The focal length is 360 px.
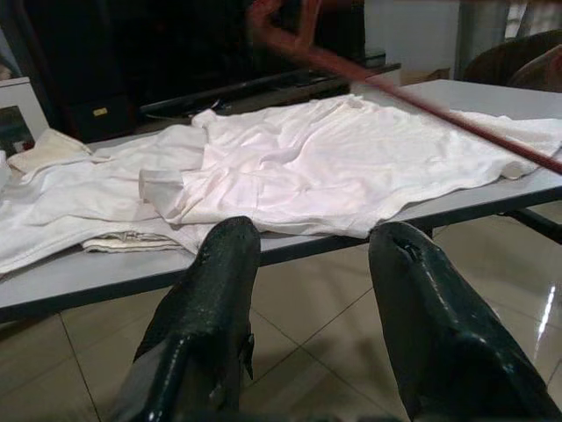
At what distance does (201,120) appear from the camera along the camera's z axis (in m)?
0.870

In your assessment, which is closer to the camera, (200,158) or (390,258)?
(390,258)

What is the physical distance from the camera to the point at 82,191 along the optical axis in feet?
1.544

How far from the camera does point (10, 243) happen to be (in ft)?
1.215

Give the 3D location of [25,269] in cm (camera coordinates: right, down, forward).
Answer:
(-26.1, 6.1, 35.9)

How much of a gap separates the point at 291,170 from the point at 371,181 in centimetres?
11.7

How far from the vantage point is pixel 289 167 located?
519 mm

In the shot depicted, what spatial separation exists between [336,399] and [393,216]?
2.482ft

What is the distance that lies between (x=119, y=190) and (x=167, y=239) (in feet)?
0.501

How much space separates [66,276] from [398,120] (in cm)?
59.1

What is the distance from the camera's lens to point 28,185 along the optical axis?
50.4cm

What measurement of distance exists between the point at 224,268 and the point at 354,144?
534 millimetres

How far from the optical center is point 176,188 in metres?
0.368

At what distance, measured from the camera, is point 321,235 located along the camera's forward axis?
354 millimetres

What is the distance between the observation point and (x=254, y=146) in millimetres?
570

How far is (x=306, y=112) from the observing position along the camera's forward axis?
859 millimetres

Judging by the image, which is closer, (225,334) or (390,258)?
(225,334)

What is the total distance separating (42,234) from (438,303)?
429mm

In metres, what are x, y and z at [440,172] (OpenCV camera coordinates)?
(0.190, -0.044, 0.427)

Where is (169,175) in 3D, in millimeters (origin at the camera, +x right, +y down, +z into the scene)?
(-116, -35, 366)

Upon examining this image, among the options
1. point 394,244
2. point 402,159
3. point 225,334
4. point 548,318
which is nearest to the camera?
point 225,334

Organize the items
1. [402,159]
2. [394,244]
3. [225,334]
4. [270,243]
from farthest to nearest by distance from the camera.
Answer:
[402,159], [270,243], [394,244], [225,334]
